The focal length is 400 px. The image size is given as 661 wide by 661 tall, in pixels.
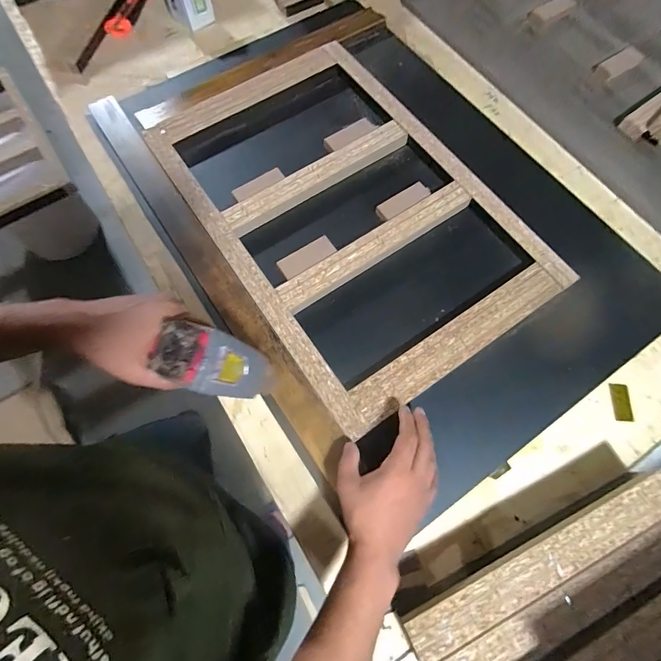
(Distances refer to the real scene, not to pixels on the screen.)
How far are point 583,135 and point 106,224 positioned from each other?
165.4 centimetres

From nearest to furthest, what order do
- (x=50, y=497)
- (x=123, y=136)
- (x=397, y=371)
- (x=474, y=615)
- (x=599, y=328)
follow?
(x=50, y=497)
(x=474, y=615)
(x=397, y=371)
(x=599, y=328)
(x=123, y=136)

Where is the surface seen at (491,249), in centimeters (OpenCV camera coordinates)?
(22.4, -11.2, 54.9)

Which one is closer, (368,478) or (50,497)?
(50,497)

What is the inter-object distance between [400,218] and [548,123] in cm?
35.3

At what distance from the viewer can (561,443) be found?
0.479 metres

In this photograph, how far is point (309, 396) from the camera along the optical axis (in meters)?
0.472

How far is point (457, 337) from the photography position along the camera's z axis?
49.6cm

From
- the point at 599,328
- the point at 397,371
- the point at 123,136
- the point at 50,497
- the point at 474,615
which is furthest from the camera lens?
the point at 123,136

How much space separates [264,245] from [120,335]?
0.982 ft

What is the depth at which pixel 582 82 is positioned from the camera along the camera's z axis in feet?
2.263

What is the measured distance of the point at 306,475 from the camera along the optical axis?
1.547 ft

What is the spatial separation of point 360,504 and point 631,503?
278mm

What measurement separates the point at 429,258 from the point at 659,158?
0.417 m

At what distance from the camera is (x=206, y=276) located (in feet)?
1.784

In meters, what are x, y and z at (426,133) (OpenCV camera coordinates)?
(0.148, -0.302, 0.607)

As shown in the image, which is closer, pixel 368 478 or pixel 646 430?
pixel 368 478

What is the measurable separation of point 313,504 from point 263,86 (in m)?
0.640

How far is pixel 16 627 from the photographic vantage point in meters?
0.174

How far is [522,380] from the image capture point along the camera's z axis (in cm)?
52.1

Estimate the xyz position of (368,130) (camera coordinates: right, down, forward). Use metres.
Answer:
(0.059, -0.313, 0.620)

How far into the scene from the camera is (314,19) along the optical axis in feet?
2.451
